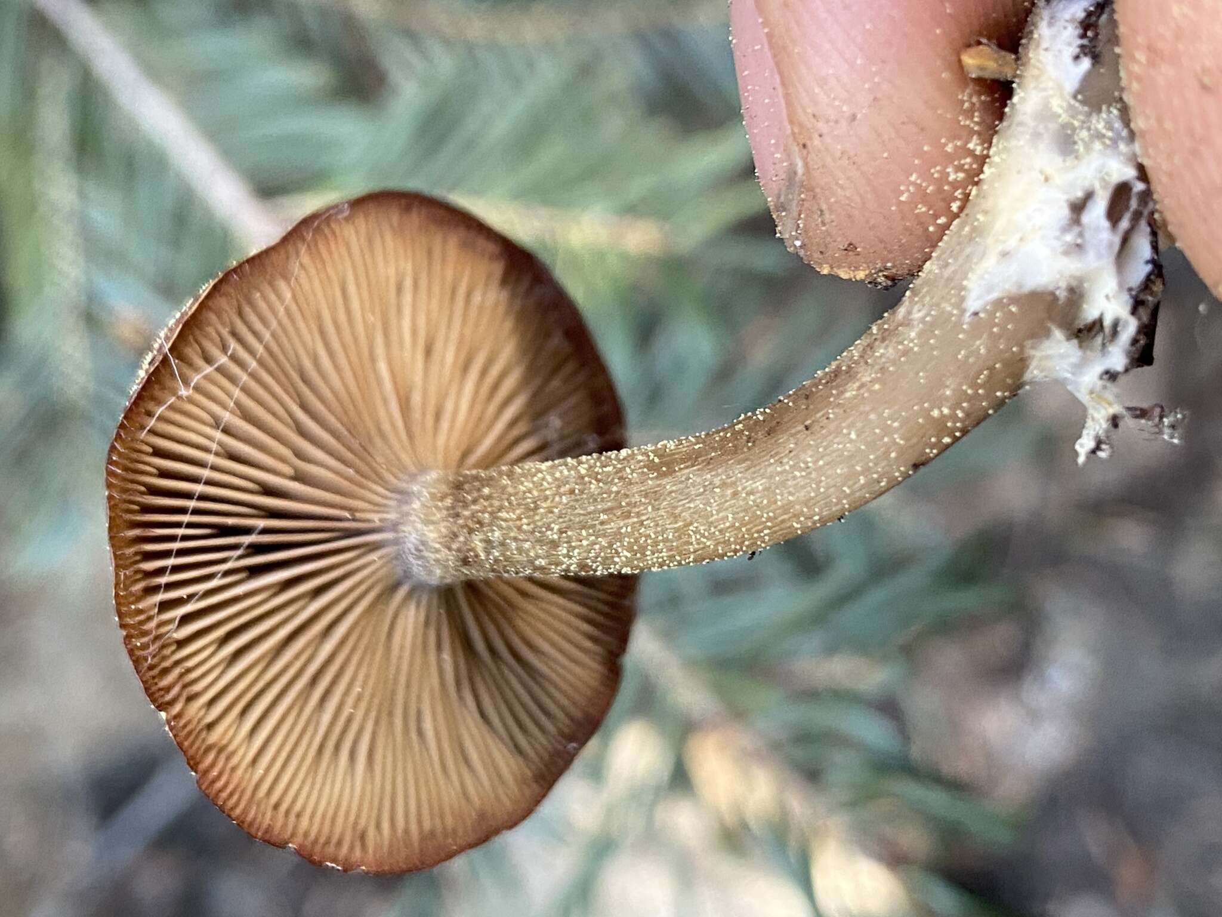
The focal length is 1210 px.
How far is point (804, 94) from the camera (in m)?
0.055
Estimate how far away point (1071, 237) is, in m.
0.048
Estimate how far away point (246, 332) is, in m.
0.055
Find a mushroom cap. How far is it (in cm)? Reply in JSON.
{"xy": [317, 554], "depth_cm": 6.1}
